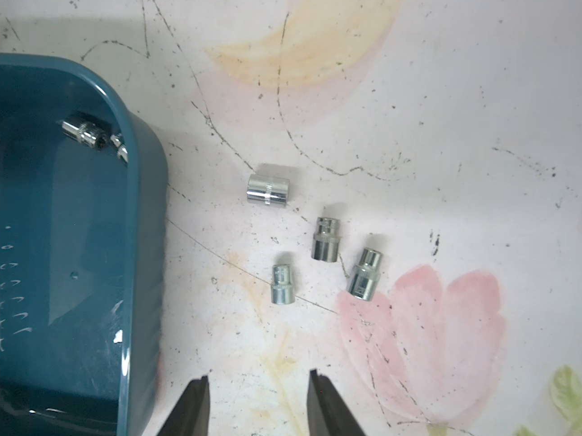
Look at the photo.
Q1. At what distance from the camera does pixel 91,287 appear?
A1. 207 mm

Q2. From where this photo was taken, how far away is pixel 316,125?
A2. 203 mm

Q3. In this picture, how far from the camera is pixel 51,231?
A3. 206 mm

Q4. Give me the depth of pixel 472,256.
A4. 207 mm

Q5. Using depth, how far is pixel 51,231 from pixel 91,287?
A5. 50 mm

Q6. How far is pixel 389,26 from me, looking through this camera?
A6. 199 mm

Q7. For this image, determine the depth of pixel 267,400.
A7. 214 mm

